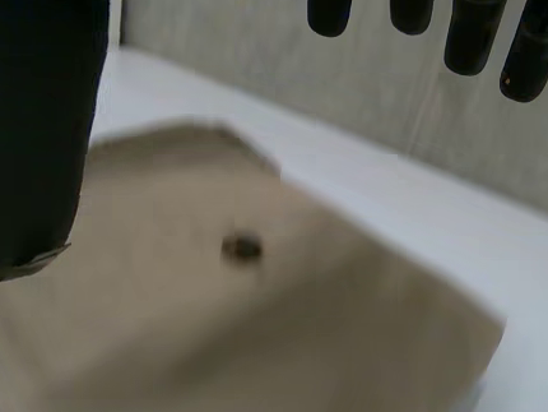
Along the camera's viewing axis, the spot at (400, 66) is 612 mm out.
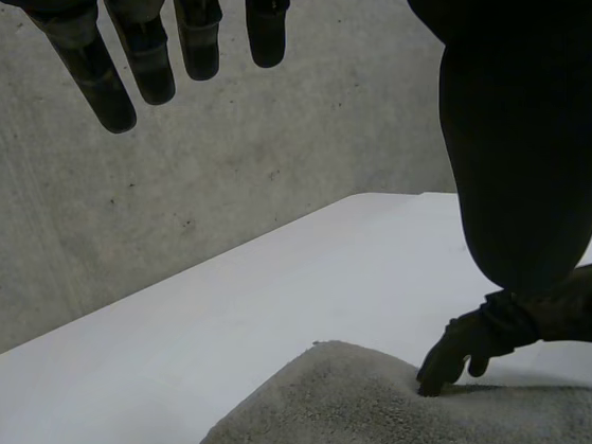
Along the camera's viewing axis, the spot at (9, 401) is 432 mm out.
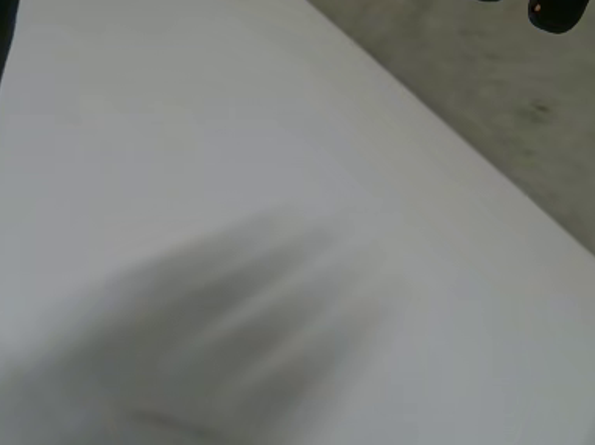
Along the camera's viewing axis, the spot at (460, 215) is 506 mm out.
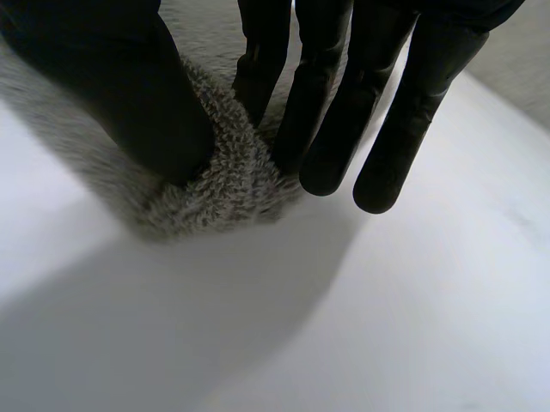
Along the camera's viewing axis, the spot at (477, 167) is 287 mm out.
